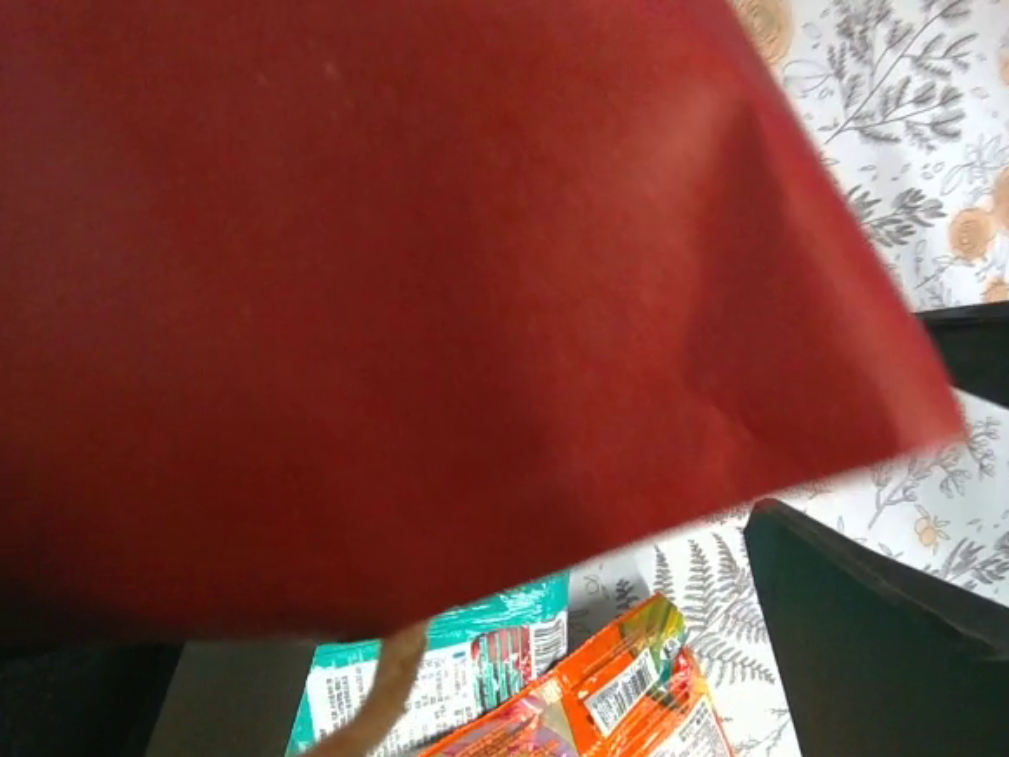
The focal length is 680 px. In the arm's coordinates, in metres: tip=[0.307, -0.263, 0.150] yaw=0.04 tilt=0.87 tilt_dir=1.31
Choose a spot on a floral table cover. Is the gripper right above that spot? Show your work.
Floral table cover: pixel (956, 113)
Where the gripper would land: (439, 452)
Gap right in the picture ≈ 0.266 m
Gap up in the picture ≈ 0.168 m
Picture right, in the arm's axes = (cos(yaw), sin(yaw)) = (cos(0.04), sin(0.04)) = (0.999, 0.040)
Picture up, in the arm's axes = (-sin(yaw), cos(yaw)) = (-0.040, 0.999)
Move = gap right × picture right + gap up × picture up = 0.266 × (0.999, 0.040) + 0.168 × (-0.040, 0.999) = (0.259, 0.178) m
New position = tip + move = (0.307, -0.263) + (0.259, 0.178) = (0.566, -0.085) m
Length of the move = √(0.259² + 0.178²) = 0.314 m
Lined up (within 0.02 m)? 0.314 ≥ 0.02, so no
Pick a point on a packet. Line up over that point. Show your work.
Packet: pixel (612, 745)
Where the gripper would land: (439, 452)
Gap right in the picture ≈ 0.065 m
Gap up in the picture ≈ -0.123 m
Picture right, in the arm's axes = (cos(yaw), sin(yaw)) = (cos(0.04), sin(0.04)) = (0.999, 0.040)
Picture up, in the arm's axes = (-sin(yaw), cos(yaw)) = (-0.040, 0.999)
Move = gap right × picture right + gap up × picture up = 0.065 × (0.999, 0.040) + (-0.123) × (-0.040, 0.999) = (0.070, -0.120) m
New position = tip + move = (0.307, -0.263) + (0.070, -0.120) = (0.377, -0.383) m
Length of the move = √(0.070² + (-0.120)²) = 0.139 m
Lined up before the move (within 0.02 m)? 0.139 ≥ 0.02, so no
